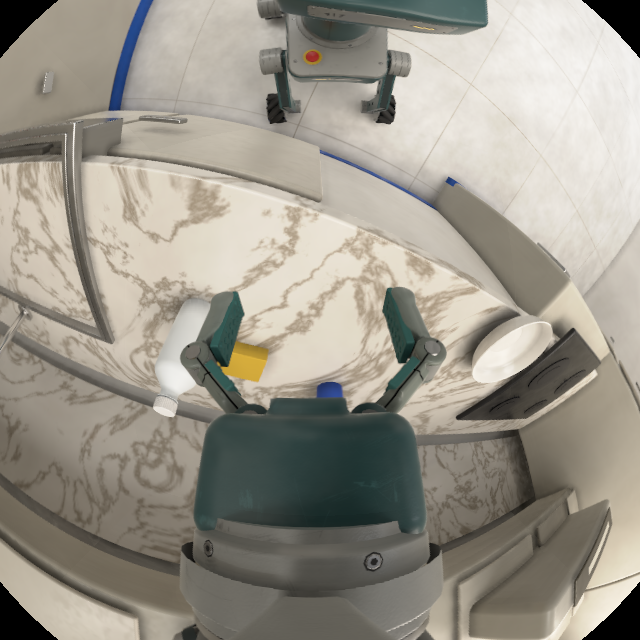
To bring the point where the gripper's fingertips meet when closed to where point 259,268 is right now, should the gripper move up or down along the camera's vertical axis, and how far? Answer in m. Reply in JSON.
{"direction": "up", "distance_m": 0.063}

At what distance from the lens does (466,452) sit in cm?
114.7

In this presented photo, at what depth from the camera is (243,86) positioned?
0.69 meters

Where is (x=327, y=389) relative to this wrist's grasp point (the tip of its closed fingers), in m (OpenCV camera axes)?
(0.021, 0.168, 0.432)

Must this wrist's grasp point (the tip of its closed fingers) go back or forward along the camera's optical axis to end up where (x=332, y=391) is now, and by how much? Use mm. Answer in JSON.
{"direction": "forward", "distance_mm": 428}

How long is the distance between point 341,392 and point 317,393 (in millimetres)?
56

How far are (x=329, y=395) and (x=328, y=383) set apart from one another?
1.26 inches

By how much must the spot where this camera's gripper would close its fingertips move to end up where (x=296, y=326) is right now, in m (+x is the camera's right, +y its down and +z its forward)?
(-0.037, 0.021, 0.310)

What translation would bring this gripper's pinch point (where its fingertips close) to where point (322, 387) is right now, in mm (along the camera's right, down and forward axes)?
(9, 166, 441)

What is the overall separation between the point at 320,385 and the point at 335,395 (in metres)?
0.05

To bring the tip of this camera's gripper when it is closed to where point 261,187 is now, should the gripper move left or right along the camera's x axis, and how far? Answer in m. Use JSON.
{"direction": "left", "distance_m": 0.070}

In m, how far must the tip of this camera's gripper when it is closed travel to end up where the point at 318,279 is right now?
0.24

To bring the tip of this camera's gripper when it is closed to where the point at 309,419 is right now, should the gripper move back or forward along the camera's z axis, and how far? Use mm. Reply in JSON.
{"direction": "back", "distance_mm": 60}

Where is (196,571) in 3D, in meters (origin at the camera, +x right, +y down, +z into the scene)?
(-0.024, 0.048, 0.026)

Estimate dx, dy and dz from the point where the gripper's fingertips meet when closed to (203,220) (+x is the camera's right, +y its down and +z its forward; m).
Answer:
(-0.148, -0.119, 0.163)

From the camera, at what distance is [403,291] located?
109 mm

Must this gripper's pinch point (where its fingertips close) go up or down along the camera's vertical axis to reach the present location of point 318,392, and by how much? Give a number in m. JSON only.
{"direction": "down", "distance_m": 0.178}

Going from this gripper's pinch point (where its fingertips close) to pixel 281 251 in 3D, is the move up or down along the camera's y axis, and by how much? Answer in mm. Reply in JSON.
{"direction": "up", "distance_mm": 82}

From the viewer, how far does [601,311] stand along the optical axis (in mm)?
1274

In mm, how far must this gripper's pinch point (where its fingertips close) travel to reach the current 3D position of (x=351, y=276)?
246
